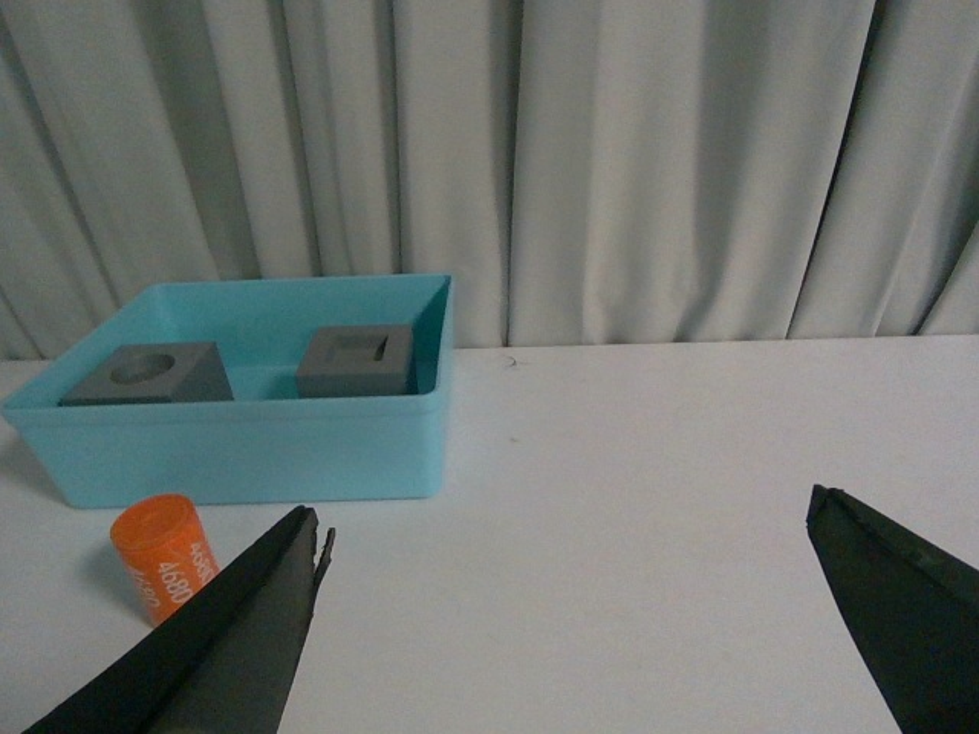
**So, is the blue box at (291, 465) currently left of my fingers?**
Yes.

**Sideways direction to move the gripper toward the orange cylinder at (158, 535)?**
left

